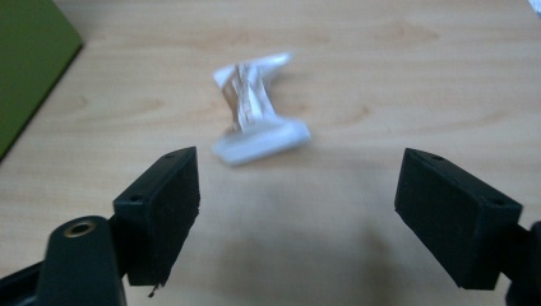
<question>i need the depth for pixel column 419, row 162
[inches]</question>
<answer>3 in.</answer>
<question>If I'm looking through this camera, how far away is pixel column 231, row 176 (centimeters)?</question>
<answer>13 cm.</answer>
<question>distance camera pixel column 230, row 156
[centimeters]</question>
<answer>13 cm.</answer>
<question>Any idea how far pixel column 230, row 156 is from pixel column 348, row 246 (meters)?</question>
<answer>0.07 m.</answer>
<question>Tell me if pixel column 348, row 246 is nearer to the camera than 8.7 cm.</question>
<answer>No.</answer>
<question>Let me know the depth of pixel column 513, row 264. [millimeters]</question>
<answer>62 mm.</answer>
